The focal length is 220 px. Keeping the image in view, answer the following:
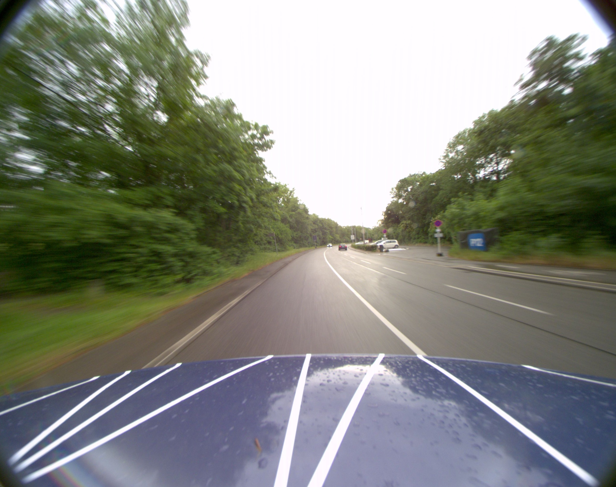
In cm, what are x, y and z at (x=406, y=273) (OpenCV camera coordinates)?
(512, 146, 1136)

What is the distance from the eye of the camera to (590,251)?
31.1 ft

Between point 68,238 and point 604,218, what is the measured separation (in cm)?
1926

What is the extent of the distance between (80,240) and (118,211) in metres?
1.22

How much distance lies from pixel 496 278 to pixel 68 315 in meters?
14.2

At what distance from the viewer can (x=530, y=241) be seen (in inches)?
490

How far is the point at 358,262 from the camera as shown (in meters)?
18.3

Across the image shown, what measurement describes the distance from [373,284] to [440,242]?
34581mm

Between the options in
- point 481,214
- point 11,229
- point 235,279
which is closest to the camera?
point 11,229

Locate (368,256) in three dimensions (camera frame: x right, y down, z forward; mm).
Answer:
(7143, 1270, 26135)

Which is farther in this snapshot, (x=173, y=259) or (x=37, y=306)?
(x=173, y=259)

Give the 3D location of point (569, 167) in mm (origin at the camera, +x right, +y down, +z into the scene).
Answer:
(11433, -3460, 9500)

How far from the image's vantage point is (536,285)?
757 centimetres

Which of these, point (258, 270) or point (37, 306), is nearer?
point (37, 306)

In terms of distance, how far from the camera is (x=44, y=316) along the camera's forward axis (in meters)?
5.09

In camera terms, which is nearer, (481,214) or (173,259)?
(173,259)

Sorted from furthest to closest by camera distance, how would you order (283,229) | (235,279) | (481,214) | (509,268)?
(283,229), (481,214), (509,268), (235,279)

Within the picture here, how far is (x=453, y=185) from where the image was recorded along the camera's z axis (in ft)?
100

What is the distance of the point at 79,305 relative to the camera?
5.64m

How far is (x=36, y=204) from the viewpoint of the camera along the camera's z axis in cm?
596

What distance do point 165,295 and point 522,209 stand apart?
58.8 feet

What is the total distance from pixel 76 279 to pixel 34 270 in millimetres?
1053

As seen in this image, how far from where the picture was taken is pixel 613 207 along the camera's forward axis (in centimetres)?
821
